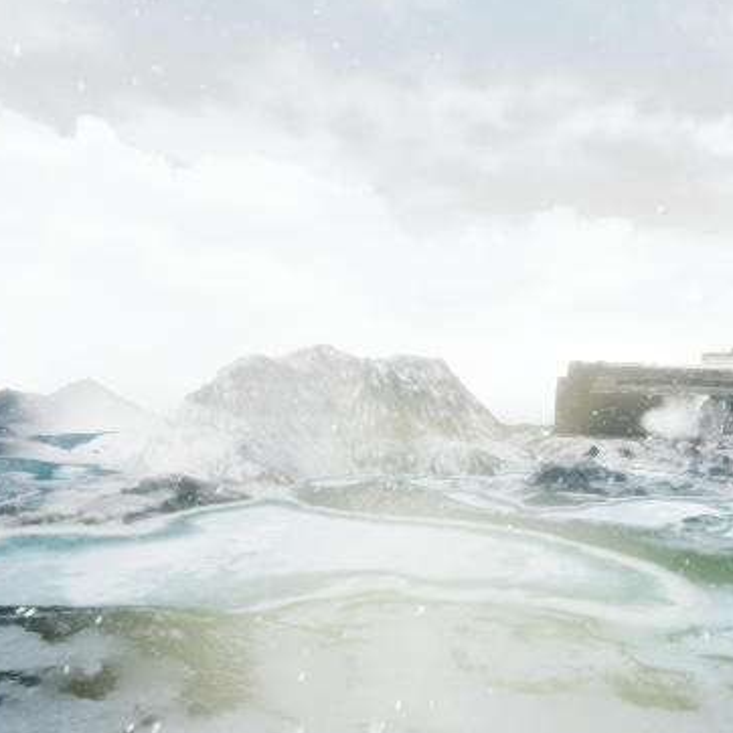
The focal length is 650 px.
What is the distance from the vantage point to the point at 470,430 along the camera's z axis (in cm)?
3526

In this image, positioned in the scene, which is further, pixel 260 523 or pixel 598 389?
pixel 598 389

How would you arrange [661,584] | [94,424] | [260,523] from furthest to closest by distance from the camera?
[94,424] → [260,523] → [661,584]

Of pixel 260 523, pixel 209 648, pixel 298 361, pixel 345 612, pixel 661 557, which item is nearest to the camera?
pixel 209 648

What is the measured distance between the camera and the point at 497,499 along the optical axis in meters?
22.5

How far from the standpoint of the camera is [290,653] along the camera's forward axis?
902 centimetres

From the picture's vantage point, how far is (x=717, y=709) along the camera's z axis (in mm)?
6473

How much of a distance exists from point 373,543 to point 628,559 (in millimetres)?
6635

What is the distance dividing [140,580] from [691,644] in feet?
36.4

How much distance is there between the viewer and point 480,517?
1853 centimetres

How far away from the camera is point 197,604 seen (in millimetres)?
12259

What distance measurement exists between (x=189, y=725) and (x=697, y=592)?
32.1 feet

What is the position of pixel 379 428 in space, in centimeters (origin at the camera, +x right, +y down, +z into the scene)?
(76, 319, 3150)

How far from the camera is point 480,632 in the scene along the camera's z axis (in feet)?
29.6

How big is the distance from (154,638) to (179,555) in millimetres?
7944

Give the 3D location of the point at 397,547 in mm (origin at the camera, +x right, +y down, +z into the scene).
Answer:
(850, 4831, 16538)

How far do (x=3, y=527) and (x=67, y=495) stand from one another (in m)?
2.82

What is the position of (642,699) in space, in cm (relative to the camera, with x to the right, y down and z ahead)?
(328, 397, 682)

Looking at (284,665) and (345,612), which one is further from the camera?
(345,612)

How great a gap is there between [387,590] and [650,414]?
29.9 m

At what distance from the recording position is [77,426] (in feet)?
161

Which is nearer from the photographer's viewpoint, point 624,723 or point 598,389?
point 624,723

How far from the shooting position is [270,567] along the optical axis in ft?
48.5
